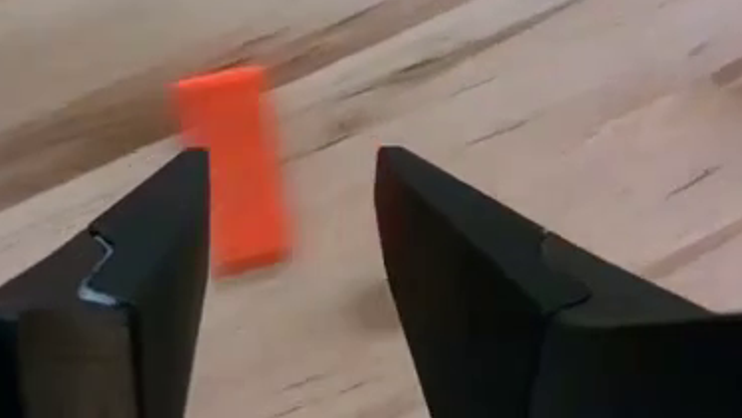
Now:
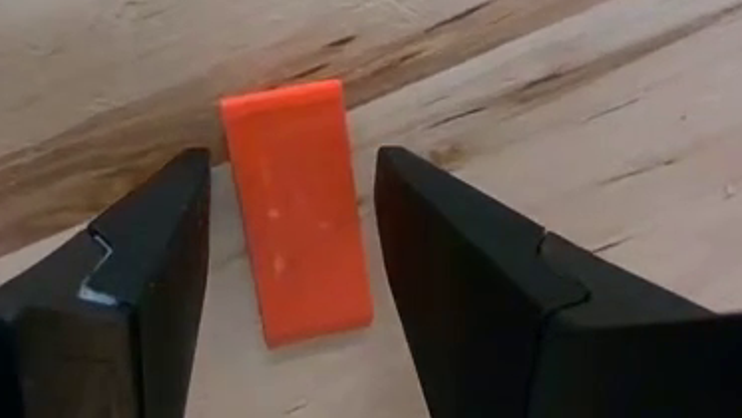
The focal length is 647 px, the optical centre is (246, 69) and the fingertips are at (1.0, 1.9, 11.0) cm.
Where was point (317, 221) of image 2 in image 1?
[248, 177]
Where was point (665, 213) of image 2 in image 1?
[519, 166]
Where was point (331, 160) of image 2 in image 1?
[261, 128]
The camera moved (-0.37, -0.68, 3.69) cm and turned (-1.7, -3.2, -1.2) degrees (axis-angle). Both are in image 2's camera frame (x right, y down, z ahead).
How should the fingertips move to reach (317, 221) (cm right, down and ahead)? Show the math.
Same point in image 1: (248, 177)
Lens distortion: small
With the camera's turn undone = (248, 177) rotated by (1.7, 3.2, 1.2) degrees = (282, 158)
Parallax in y = 158 − 221 = -63 px
Pixels from centre = 158 − 69 = 89 px
Depth = (focal length × move down − pixels from centre × move ahead) / parallax = (647 × (-0.68) − 89 × 3.69) / (-63) = (-439.96 − 328.41) / (-63) = -768.37 / (-63) = 12.2 cm
Right of the camera = (x − centre x) × depth / focal length = (317 − 246) × 12.2 / 647 = 1.3 cm
Down from the camera = (y − centre y) × depth / focal length = (221 − 69) × 12.2 / 647 = 2.9 cm
Offset = (right, down, depth) − fingertips = (1.3, 2.9, 12.2) − (1.0, 1.9, 11.0) = (0.3, 1.0, 1.2) cm
Between the fingers? maybe
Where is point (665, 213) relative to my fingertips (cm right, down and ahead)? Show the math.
Same point in image 1: (519, 166)
Lens distortion: small
With the camera's turn undone = (519, 166) rotated by (1.7, 3.2, 1.2) degrees = (559, 155)
Parallax in x = 559 − 665 = -106 px
Pixels from centre = 559 − 246 = 313 px
Depth = (focal length × move right − pixels from centre × move ahead) / parallax = (647 × (-0.37) − 313 × 3.69) / (-106) = (-239.39 − 1154.97) / (-106) = -1394.36 / (-106) = 13.2 cm
Right of the camera = (x − centre x) × depth / focal length = (665 − 246) × 13.2 / 647 = 8.5 cm
Down from the camera = (y − centre y) × depth / focal length = (213 − 69) × 13.2 / 647 = 2.9 cm
Offset = (right, down, depth) − fingertips = (8.5, 2.9, 13.2) − (1.0, 1.9, 11.0) = (7.5, 1.0, 2.2) cm
Between the fingers? no
